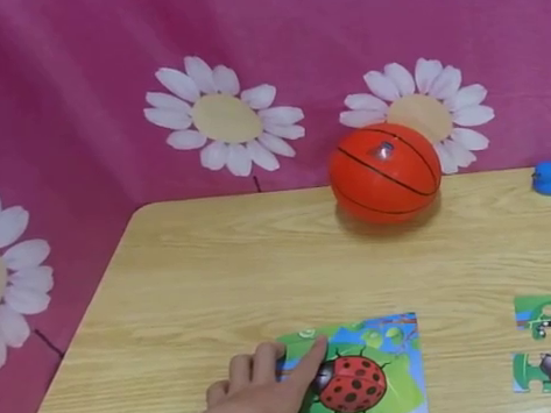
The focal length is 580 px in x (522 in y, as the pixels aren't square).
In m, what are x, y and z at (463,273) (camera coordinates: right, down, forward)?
(0.203, 0.084, 0.623)

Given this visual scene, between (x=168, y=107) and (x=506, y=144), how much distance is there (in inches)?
15.89

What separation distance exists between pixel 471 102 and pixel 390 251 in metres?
0.217

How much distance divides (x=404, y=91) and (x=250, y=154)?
22.0cm

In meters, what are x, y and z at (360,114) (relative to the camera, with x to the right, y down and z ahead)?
(0.098, -0.122, 0.695)

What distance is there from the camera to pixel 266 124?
0.723 metres

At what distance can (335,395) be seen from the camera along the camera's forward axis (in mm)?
575

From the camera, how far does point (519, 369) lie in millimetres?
523

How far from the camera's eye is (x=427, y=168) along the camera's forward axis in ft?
2.081

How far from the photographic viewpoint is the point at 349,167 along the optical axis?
656mm

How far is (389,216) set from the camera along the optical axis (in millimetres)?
666

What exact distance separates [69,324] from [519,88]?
1.887 feet

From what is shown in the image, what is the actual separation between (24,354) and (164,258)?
0.173 metres

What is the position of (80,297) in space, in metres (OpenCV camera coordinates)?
(-0.203, 0.109, 0.740)

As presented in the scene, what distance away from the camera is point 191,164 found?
79.5 centimetres

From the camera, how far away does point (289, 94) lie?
0.690m

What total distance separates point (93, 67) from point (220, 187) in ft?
0.714

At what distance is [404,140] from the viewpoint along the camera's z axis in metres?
0.629
